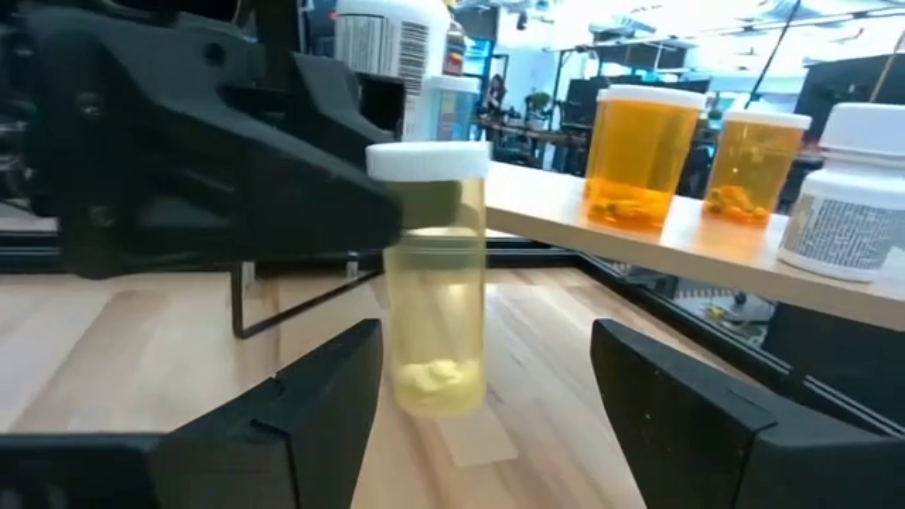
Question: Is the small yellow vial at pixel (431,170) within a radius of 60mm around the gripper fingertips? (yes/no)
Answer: Yes.

